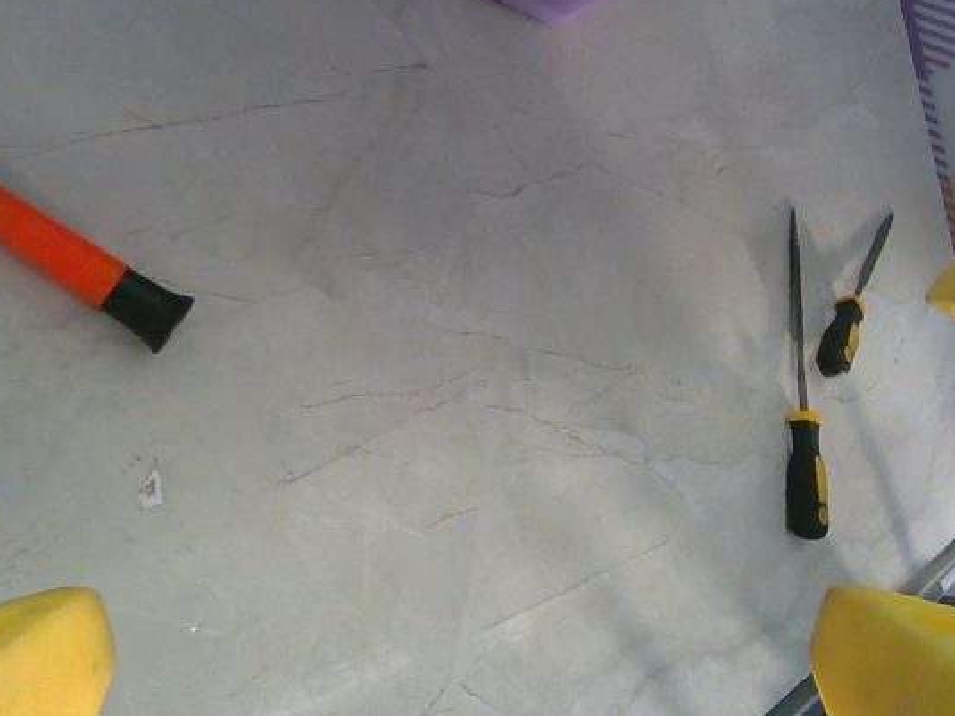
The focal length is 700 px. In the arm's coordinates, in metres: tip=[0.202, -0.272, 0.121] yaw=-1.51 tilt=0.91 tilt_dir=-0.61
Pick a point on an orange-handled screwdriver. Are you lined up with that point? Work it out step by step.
Orange-handled screwdriver: pixel (47, 236)
Going straight down, the gripper lands at: (197, 579)
Error right in the image ≈ -0.042 m
Error up in the image ≈ 0.075 m
Image right, in the arm's axes = (cos(yaw), sin(yaw)) = (cos(-1.51), sin(-1.51)) = (0.061, -0.998)
Image up, in the arm's axes = (-sin(yaw), cos(yaw)) = (0.998, 0.061)
Move = error right · image right + error up · image up = -0.042 · (0.061, -0.998) + 0.075 · (0.998, 0.061) = (0.072, 0.046) m
New position = tip + move = (0.202, -0.272) + (0.072, 0.046) = (0.274, -0.226) m
Distance to move = √(0.072² + 0.046²) = 0.085 m
Lined up (within 0.02 m)? 0.085 ≥ 0.02, so no
